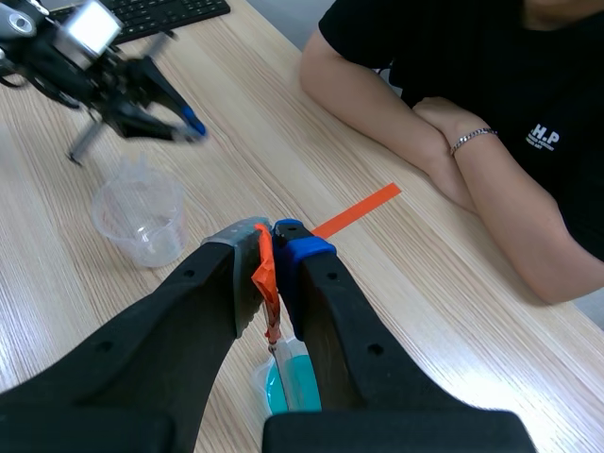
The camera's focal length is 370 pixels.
**Where along the depth axis is the surface at 159,146, counting from the camera?**
Approx. 54.2 centimeters.

**Work out how far the surface at 485,31 is from the camera's viewpoint.**
Approx. 44.0 centimeters.

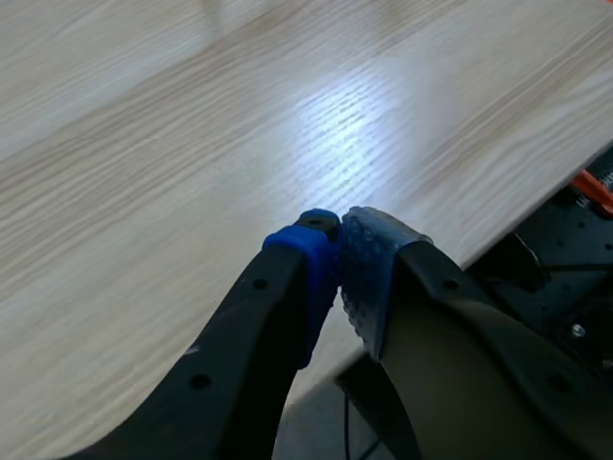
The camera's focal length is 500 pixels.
**Where along the depth axis is the surface at 450,315, counting from the camera?**
Approx. 8.3 centimeters.

**Work out how far the surface at 419,268 is from the camera's viewpoint.**
Approx. 9.6 centimeters.

